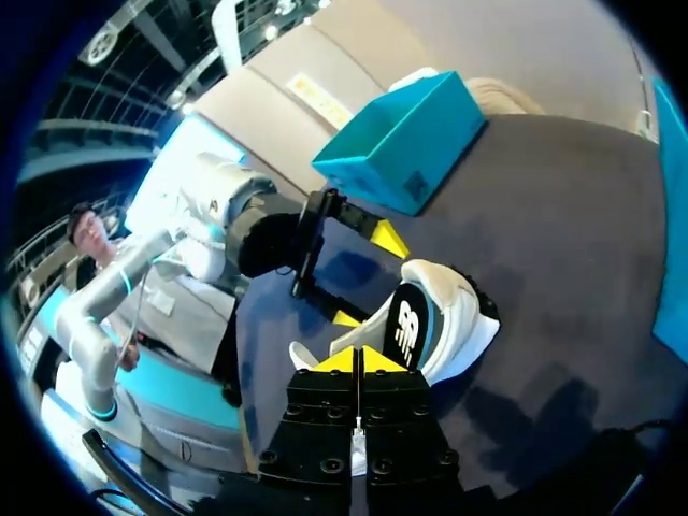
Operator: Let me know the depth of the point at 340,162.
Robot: Its depth is about 39.9 centimetres.
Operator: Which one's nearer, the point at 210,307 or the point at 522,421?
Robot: The nearer one is the point at 522,421.
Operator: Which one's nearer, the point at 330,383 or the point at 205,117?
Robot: Going with the point at 330,383.
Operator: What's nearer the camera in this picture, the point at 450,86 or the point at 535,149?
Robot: Should be the point at 535,149.
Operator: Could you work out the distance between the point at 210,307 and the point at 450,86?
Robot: Approximately 110.9 centimetres.
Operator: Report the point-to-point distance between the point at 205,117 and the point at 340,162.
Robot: 171.2 centimetres or so.
